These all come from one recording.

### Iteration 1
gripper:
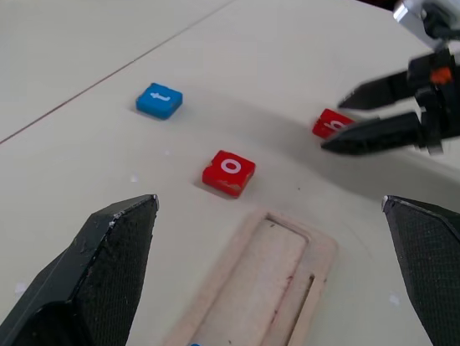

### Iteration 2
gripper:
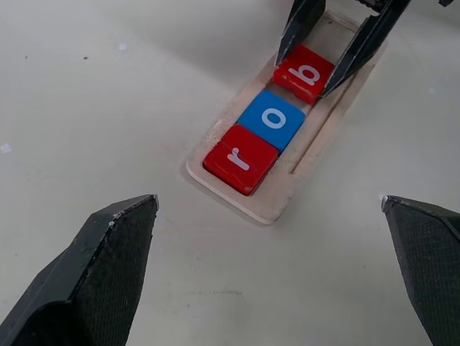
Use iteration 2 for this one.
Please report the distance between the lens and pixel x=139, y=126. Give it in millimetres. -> 194 mm
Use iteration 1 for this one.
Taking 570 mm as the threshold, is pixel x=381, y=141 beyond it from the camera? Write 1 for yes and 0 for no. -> 0

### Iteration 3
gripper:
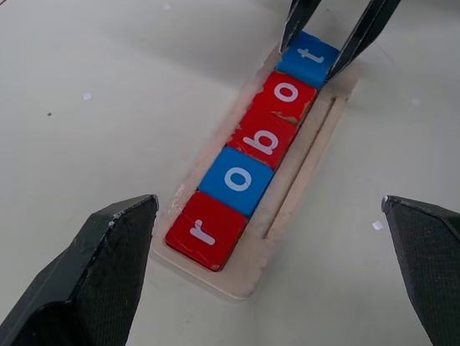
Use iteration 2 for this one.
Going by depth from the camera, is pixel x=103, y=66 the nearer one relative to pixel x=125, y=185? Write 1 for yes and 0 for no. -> 0
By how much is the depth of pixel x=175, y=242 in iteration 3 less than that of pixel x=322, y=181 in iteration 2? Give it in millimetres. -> 30 mm
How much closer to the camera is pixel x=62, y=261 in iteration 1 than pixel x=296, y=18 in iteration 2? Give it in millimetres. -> 146 mm
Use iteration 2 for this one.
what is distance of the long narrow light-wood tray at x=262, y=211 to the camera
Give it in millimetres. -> 178 mm
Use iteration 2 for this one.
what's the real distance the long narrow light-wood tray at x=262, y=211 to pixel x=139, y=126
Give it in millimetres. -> 86 mm
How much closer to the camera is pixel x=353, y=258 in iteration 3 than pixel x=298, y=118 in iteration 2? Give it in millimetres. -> 26 mm
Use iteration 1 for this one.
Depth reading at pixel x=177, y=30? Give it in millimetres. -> 394 mm
